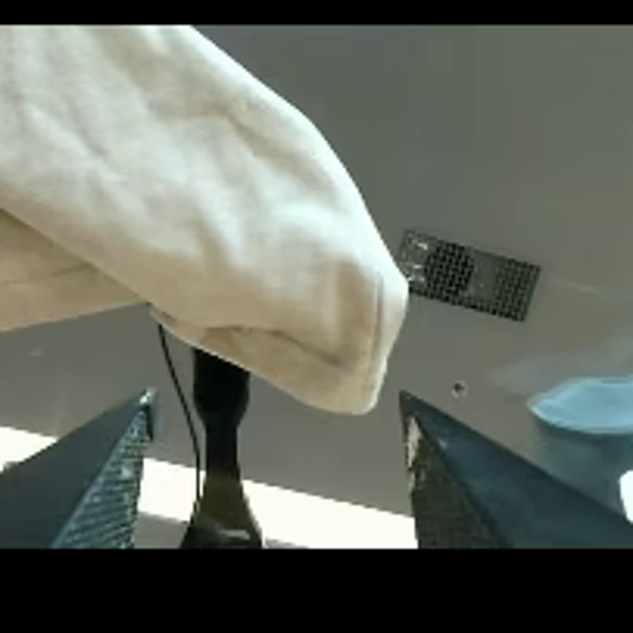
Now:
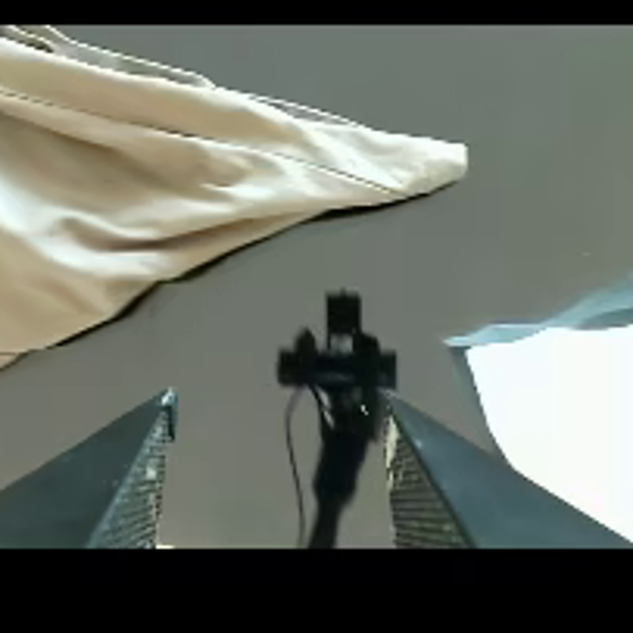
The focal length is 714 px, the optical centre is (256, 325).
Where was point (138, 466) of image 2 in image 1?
on the gripper
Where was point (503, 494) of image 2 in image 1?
on the gripper
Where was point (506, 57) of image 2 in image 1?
out of view
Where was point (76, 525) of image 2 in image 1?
on the gripper
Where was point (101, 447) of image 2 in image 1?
on the gripper
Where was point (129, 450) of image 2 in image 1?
on the gripper
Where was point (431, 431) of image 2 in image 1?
on the gripper
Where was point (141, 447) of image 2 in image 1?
on the gripper
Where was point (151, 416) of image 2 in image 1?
on the gripper
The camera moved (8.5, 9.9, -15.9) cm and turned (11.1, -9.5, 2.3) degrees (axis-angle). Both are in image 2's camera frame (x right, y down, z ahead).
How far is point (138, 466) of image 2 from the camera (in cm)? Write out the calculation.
Match in image 1: it moves with the camera, so can't triangulate
Depth ~ 13.8 cm
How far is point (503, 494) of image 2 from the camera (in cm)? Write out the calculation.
Match in image 1: it moves with the camera, so can't triangulate
Depth ~ 11.5 cm
